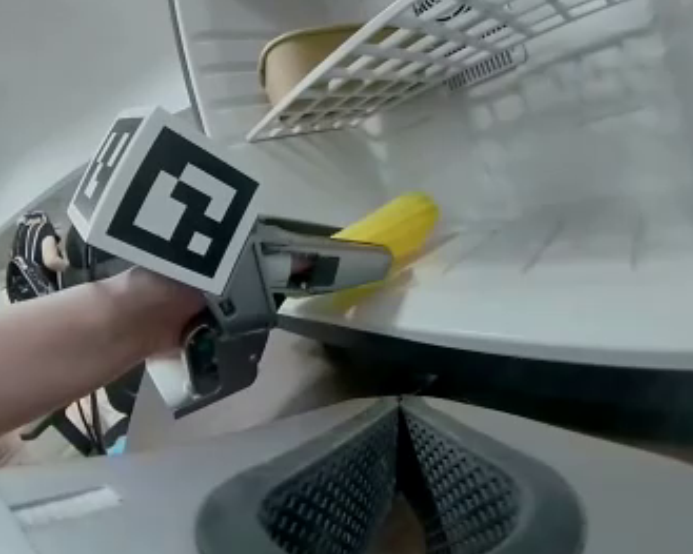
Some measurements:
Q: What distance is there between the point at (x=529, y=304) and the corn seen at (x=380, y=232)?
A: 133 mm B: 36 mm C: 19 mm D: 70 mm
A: A
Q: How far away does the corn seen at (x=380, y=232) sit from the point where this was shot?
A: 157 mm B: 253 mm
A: B
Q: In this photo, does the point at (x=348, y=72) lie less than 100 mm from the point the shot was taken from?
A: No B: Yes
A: A
